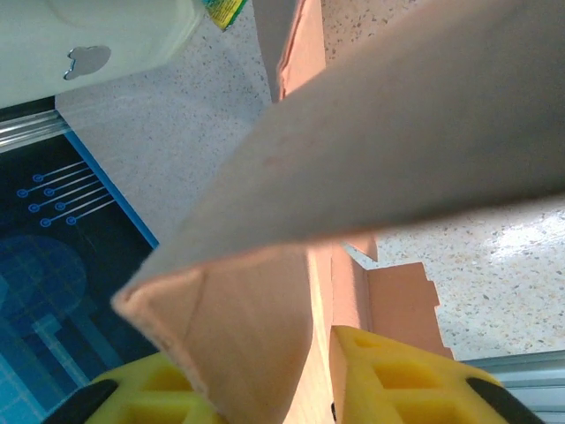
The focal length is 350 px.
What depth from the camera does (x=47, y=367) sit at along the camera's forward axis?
0.57m

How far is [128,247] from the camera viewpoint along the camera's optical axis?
0.73 meters

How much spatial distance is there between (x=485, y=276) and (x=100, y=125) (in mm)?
630

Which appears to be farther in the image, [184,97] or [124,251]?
[124,251]

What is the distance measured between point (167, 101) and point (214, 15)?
16.1 centimetres

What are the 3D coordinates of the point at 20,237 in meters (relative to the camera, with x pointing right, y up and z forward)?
(-0.488, -0.040, 0.634)

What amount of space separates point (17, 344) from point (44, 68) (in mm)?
505

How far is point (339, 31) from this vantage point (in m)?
0.27

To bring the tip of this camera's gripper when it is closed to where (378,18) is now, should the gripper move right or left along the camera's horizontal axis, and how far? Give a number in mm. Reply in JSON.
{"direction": "right", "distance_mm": 68}

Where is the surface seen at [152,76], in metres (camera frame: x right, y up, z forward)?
(-0.173, 0.183, 0.452)

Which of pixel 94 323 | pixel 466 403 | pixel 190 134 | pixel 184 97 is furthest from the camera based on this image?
pixel 94 323

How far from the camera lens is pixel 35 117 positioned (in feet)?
2.32

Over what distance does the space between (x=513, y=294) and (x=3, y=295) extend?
739 millimetres

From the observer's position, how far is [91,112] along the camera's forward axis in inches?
24.01

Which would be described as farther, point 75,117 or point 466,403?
point 75,117

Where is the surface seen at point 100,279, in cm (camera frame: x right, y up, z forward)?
(-36.0, -12.5, 67.3)

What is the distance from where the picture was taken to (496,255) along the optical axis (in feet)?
0.92

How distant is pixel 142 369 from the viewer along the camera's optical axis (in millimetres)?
68

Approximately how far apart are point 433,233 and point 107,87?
517mm

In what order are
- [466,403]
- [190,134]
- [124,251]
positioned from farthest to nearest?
[124,251], [190,134], [466,403]

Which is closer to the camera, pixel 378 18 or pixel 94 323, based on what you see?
pixel 378 18

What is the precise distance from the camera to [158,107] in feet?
1.56

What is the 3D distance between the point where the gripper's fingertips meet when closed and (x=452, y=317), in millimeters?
301

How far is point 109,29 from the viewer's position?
0.28 meters

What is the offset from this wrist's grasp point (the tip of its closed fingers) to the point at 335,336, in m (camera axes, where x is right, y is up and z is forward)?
(0.011, 0.005, -0.009)

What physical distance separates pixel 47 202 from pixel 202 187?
39.8 centimetres

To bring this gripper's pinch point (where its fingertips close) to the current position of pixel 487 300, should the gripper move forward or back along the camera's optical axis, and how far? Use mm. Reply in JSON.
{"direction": "forward", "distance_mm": 211}
